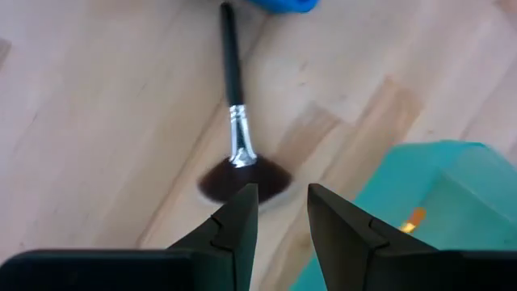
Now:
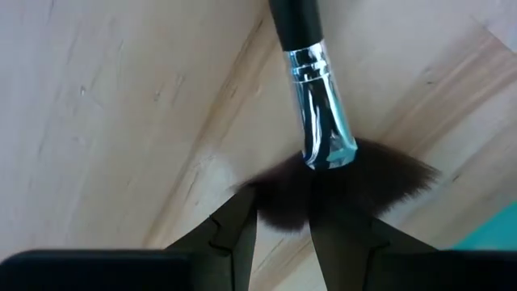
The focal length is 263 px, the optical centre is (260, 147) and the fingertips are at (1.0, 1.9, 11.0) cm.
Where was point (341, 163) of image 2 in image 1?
[246, 163]
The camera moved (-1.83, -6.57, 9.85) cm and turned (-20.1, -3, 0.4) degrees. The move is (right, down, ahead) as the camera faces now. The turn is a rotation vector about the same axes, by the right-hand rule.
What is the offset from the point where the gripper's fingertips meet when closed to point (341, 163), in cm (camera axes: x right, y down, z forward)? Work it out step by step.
In image 1: (246, 163)
Lens distortion: small
Corrected for the turn = (246, 163) rotated by (20.1, 3, -0.4) degrees = (259, 69)
Parallax in y = 69 - 163 = -94 px
Pixels from centre = 69 - 147 = -78 px
Depth = (focal length * move down - pixels from centre * move ahead) / parallax = (263 * (-6.57) - (-78) * 9.85) / (-94) = (-1727.91 - (-768.3)) / (-94) = -959.61 / (-94) = 10.2 cm
Right of the camera = (x - centre x) * depth / focal length = (341 - 260) * 10.2 / 263 = 3.1 cm
Down from the camera = (y - centre y) * depth / focal length = (163 - 147) * 10.2 / 263 = 0.6 cm
From the fingertips = (right, down, depth) - fingertips = (3.1, 0.6, 10.2) - (1.0, 1.9, 11.0) = (2.1, -1.3, -0.8) cm
Between the fingers? maybe
